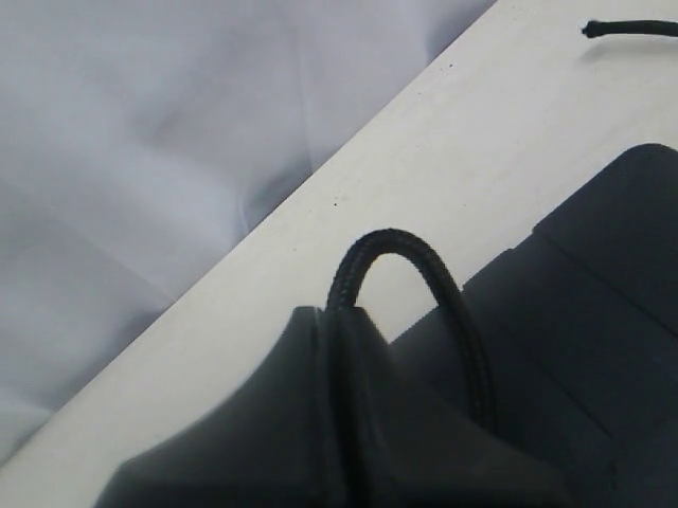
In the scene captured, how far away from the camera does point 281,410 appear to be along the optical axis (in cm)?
7.7

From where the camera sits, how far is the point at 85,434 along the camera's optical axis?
0.375 m

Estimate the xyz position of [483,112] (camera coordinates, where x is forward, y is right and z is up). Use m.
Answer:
(0.355, 0.100, 0.080)

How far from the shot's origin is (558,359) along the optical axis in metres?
0.182

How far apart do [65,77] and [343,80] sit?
182 millimetres

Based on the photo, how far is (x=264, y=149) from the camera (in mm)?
389

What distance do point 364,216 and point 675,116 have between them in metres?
0.185

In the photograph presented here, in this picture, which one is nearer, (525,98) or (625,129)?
(625,129)

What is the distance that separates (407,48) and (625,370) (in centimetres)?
29.6

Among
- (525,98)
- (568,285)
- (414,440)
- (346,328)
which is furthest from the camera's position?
(525,98)

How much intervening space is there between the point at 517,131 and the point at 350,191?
118mm

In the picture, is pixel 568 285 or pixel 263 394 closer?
pixel 263 394

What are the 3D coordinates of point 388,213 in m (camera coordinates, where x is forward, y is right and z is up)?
(0.345, 0.034, 0.011)

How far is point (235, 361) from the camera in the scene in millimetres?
339

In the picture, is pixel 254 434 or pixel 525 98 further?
pixel 525 98

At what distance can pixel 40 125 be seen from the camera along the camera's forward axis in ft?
0.995

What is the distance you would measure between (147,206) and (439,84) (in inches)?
9.06

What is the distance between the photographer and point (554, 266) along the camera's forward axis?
20.3 centimetres

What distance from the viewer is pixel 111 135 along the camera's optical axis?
0.327 m

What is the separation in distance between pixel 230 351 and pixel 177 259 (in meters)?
0.089

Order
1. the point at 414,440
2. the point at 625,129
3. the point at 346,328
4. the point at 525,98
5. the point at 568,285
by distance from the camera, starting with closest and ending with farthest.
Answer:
1. the point at 414,440
2. the point at 346,328
3. the point at 568,285
4. the point at 625,129
5. the point at 525,98

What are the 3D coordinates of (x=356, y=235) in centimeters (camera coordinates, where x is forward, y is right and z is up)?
(34.8, 1.3, -0.4)

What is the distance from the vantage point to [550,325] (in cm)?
19.0
